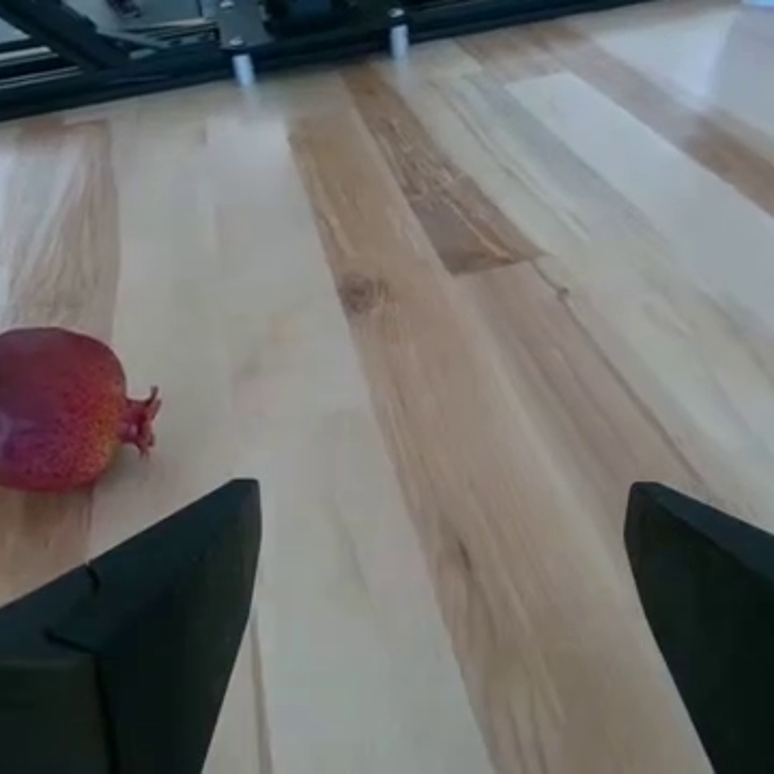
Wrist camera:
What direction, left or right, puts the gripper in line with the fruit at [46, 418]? left
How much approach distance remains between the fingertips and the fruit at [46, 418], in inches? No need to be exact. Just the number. 3
